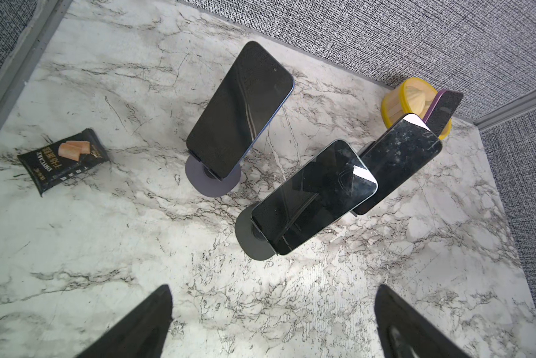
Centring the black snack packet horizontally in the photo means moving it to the right.
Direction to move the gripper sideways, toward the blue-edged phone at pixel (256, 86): left.
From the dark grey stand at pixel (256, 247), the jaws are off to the right as seen in the photo.
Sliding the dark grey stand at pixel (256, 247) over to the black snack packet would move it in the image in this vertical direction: up.
